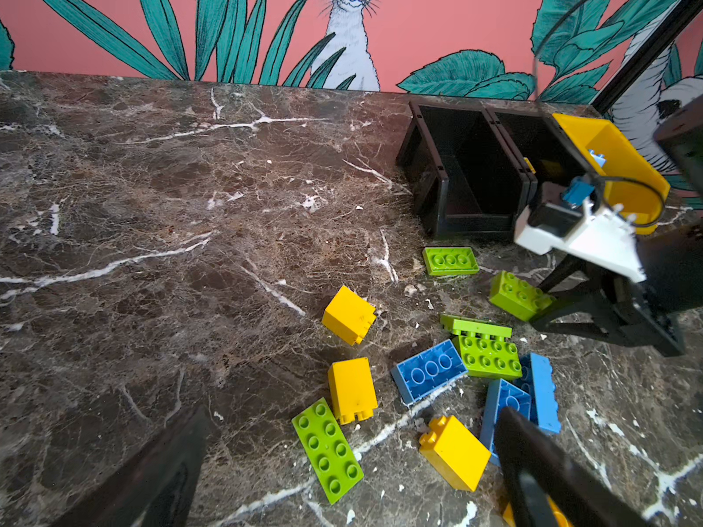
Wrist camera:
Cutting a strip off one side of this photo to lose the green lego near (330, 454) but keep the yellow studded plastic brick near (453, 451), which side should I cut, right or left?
left
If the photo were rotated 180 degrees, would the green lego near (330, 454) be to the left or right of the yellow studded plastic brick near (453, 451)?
right
